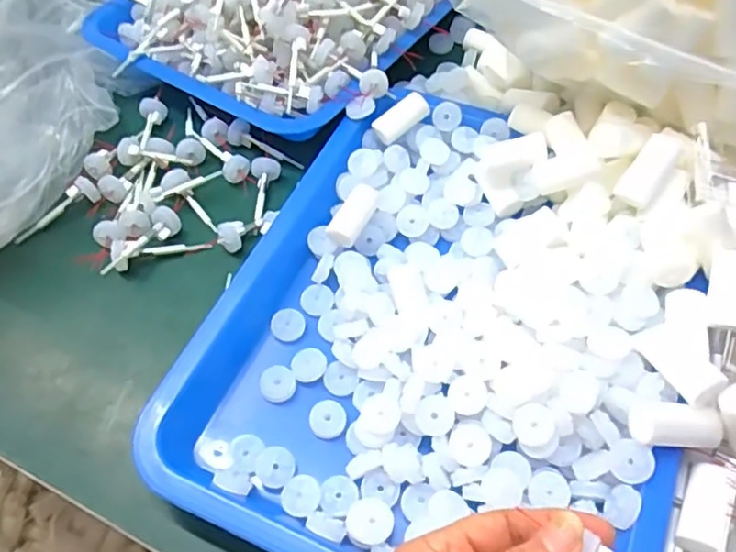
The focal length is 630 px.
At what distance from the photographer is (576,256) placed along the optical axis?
0.37 metres

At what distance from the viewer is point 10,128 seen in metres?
0.46

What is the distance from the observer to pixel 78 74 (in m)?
0.47

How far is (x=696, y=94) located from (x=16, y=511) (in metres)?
0.72

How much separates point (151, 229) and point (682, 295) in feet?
1.09

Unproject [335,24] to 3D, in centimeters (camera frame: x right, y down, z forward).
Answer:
(-2.5, -19.4, 48.5)

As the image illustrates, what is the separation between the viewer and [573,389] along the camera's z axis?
333mm

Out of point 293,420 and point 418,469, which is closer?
point 418,469

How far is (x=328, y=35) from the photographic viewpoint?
1.593ft

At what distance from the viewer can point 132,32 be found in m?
0.54

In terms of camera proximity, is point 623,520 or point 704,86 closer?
point 623,520

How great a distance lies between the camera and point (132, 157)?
18.81 inches

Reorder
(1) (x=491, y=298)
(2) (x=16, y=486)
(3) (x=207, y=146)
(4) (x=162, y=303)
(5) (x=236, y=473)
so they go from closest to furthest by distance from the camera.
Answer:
(5) (x=236, y=473) < (1) (x=491, y=298) < (4) (x=162, y=303) < (3) (x=207, y=146) < (2) (x=16, y=486)

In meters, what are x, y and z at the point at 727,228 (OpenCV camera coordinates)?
(0.196, -0.026, 0.344)

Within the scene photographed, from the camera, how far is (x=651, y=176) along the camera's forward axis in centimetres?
36.7

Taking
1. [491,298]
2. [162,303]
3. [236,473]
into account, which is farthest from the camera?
[162,303]

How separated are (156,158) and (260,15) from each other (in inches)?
5.14

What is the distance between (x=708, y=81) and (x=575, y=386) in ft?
0.62

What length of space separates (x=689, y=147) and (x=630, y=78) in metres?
0.05

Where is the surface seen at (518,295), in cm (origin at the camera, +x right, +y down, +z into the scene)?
(8.8, 1.2, 37.1)

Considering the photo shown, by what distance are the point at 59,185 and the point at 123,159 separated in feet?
0.17

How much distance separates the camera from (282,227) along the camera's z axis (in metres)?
0.40
